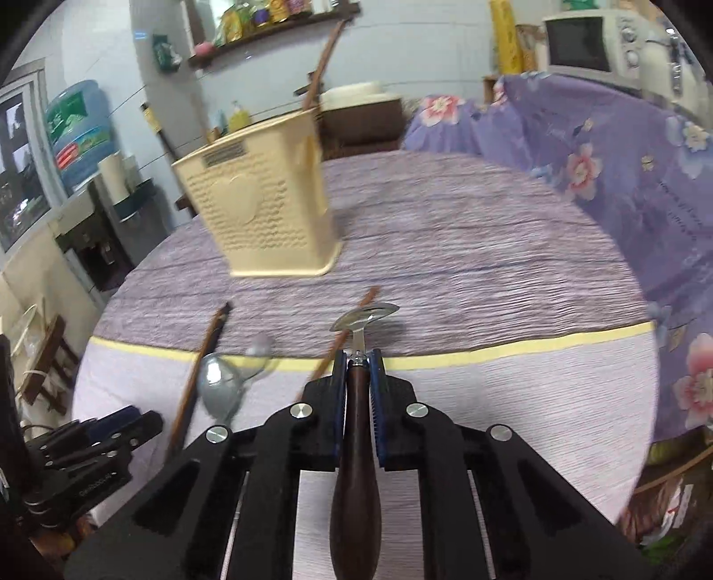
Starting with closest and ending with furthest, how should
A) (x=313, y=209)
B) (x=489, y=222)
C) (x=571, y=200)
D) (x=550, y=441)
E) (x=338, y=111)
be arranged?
(x=550, y=441) < (x=313, y=209) < (x=489, y=222) < (x=571, y=200) < (x=338, y=111)

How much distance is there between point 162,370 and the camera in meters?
0.216

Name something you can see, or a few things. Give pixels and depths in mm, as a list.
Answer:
- spoon (363, 323): 177 mm

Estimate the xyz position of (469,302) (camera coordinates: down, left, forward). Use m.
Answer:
(0.012, -0.091, 0.211)

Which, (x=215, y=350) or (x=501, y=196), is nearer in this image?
(x=215, y=350)

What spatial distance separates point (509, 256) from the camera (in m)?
0.237

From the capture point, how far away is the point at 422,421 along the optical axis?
0.073 m

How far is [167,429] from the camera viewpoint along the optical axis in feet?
0.542

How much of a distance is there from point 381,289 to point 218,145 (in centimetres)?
19.5

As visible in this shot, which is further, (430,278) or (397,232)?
(397,232)

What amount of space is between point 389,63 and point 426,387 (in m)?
1.238

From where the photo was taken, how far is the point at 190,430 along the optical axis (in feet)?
0.540

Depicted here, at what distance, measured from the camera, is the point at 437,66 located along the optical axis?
86.1 centimetres

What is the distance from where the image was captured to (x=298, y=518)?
0.370 ft

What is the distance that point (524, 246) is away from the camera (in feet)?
0.790

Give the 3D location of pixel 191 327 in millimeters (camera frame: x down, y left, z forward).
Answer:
(43, 180, 255)

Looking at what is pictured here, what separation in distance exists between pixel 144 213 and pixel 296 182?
97.6 centimetres

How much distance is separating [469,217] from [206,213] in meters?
0.299
